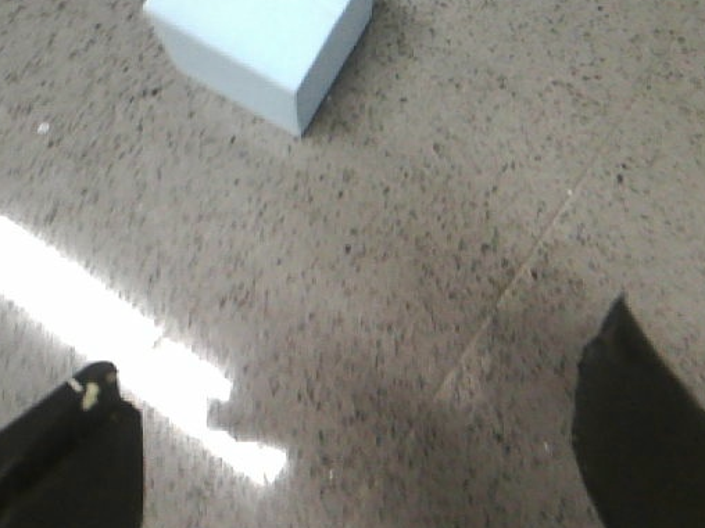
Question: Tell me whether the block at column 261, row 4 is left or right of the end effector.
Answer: I'm going with left.

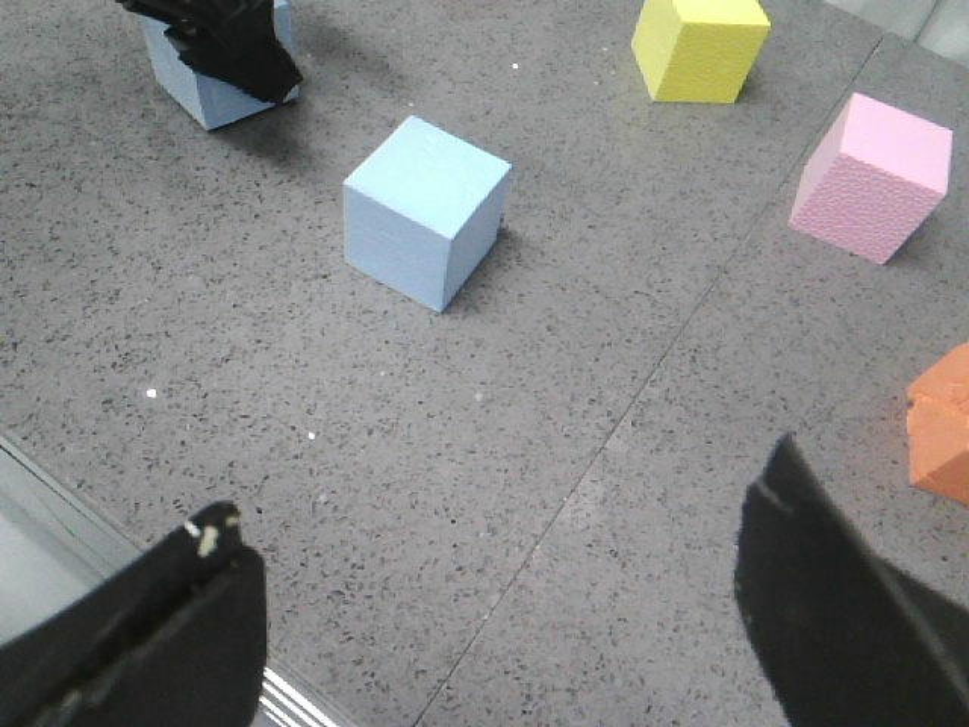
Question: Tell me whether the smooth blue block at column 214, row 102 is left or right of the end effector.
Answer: I'm going with left.

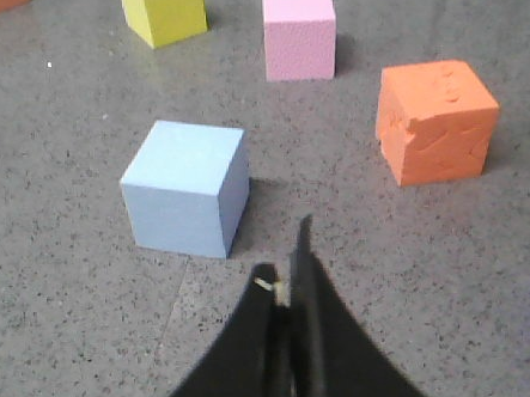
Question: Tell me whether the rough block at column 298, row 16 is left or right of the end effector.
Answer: I'm going with right.

